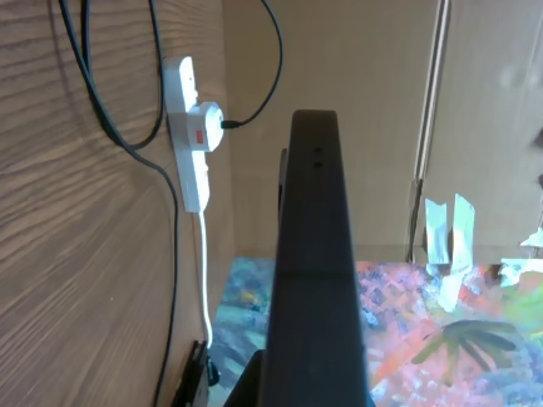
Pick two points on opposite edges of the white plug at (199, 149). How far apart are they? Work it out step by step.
True span: about 19.5 cm
Edges: (187, 56), (206, 202)
Apparent span = sqrt((206 - 187)^2 + (202 - 56)^2) = 147 px
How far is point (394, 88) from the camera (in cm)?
85.9
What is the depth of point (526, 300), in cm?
107.6
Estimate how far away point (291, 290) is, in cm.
7.7
